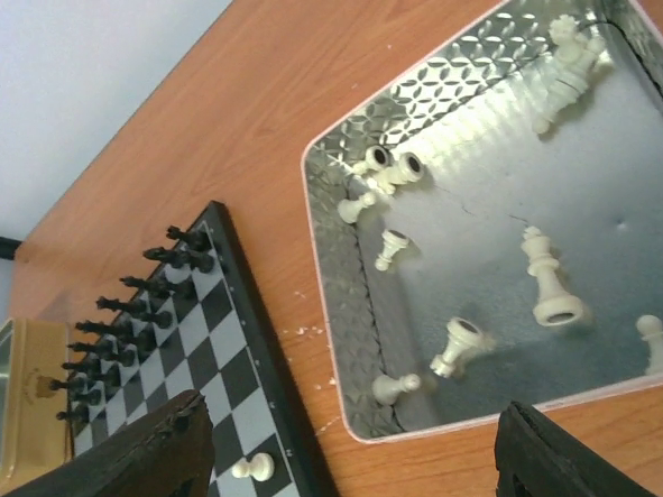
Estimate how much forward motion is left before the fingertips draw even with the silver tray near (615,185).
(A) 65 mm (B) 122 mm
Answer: B
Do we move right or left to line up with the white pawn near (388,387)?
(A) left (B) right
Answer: B
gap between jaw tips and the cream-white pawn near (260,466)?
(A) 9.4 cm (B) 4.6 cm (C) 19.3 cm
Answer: C
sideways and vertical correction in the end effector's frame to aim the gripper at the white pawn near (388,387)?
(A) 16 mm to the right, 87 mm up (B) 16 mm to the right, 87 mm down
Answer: B
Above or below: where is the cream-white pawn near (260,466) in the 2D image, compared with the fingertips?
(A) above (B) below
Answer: B
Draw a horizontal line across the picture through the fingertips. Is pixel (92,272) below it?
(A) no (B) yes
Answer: A
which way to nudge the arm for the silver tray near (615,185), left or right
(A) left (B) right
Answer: B
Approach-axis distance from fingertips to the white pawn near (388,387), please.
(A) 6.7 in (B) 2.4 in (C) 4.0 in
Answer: C
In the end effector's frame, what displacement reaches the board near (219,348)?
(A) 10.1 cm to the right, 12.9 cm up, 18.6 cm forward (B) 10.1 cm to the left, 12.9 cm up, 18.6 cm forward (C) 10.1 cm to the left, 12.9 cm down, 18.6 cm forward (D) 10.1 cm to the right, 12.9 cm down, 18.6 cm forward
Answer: C
